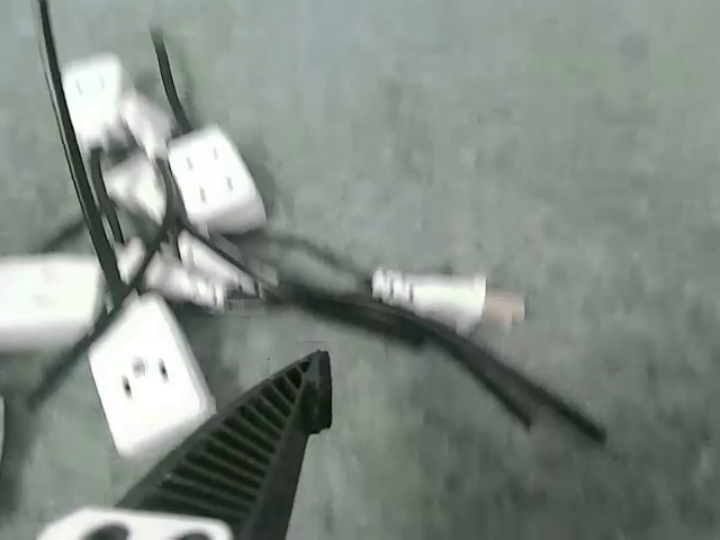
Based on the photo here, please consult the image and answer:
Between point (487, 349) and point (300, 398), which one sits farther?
point (487, 349)

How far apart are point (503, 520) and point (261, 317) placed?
0.359 ft

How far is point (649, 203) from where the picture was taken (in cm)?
21.5

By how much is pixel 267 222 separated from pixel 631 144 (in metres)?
0.169

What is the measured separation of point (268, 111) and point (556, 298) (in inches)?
6.59

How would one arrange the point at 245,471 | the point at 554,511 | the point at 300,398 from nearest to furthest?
the point at 245,471 < the point at 300,398 < the point at 554,511

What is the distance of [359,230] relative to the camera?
0.217 meters

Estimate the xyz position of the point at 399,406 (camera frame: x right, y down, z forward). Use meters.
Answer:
(0.010, 0.047, 0.176)

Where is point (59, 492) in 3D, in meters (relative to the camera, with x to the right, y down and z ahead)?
(-0.105, 0.075, 0.171)

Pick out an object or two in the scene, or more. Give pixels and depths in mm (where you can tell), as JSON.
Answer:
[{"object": "loose plug", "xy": [439, 298], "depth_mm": 186}, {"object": "black cord", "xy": [473, 353]}]

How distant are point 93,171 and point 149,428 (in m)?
0.128

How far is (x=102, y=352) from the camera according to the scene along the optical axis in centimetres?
17.4

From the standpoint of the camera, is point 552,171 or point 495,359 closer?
point 495,359

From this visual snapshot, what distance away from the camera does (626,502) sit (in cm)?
15.7

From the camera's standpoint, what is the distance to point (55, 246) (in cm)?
22.3

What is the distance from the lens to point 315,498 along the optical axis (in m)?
0.163

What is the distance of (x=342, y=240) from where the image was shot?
214mm

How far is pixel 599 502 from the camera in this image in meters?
0.157
